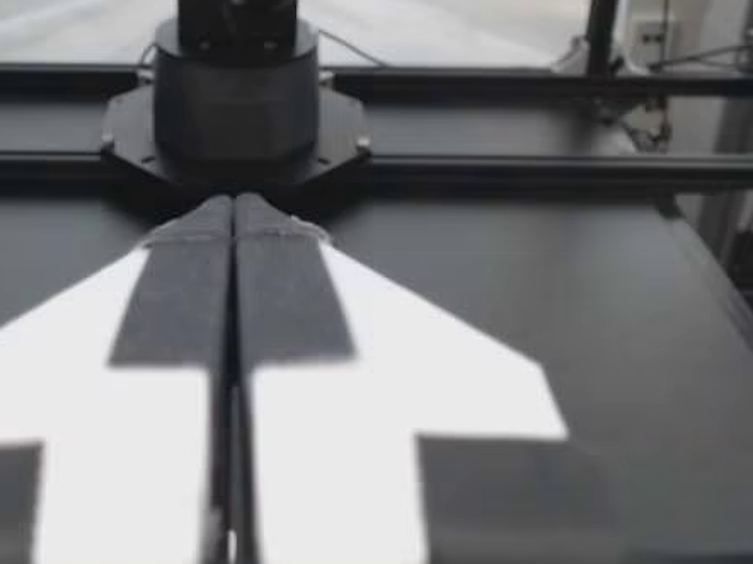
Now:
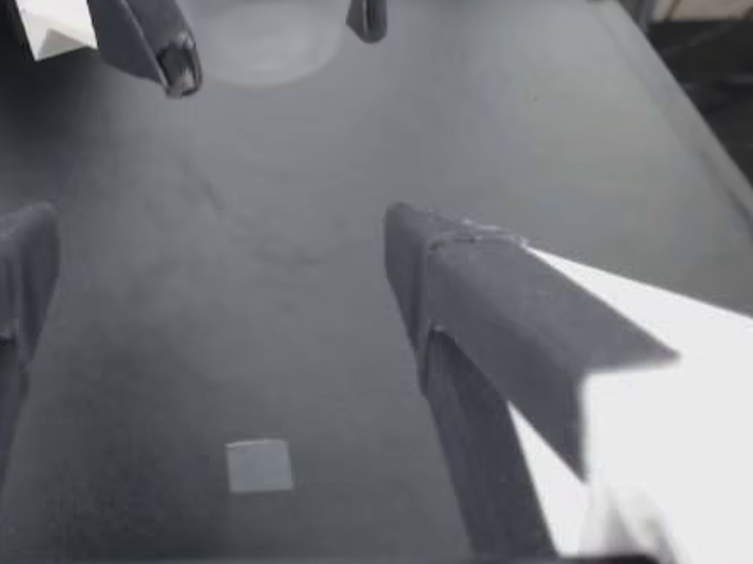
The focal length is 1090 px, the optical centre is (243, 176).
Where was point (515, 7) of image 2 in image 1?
[608, 226]
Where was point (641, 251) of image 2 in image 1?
[697, 395]
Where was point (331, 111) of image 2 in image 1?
[477, 295]
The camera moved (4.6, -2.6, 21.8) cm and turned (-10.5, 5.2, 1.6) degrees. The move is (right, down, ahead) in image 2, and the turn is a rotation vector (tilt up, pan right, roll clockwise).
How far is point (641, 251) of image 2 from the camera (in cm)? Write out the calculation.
Match in image 1: (697, 395)
Lens distortion: small
Corrected for the turn = (697, 395) rotated by (10.5, -5.2, -1.6) degrees = (581, 178)
Parallax in y = 178 − 251 = -73 px
Pixels from centre = 178 − 176 = 2 px
Depth = (focal length × move down − pixels from centre × move ahead) ÷ parallax = (1090 × (-2.6) − 2 × 21.8) ÷ (-73) = (-2834 − 43.6) ÷ (-73) = -2877.6 ÷ (-73) = 39.4 cm
